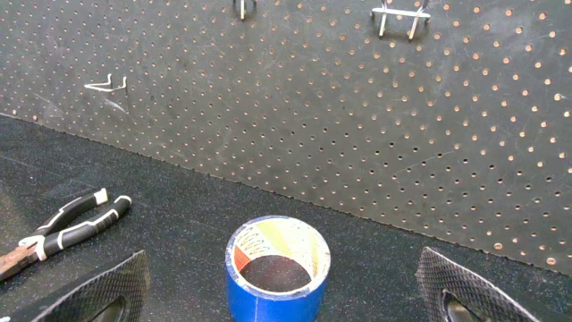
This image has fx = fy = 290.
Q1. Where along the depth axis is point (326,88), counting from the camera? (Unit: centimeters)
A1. 33.5 cm.

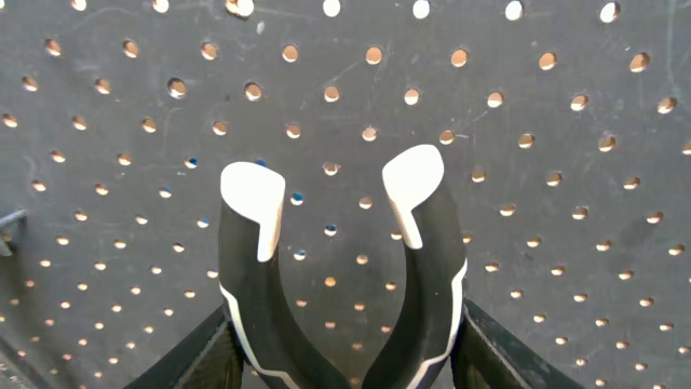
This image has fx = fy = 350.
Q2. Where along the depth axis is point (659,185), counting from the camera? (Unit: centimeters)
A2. 12.2 cm.

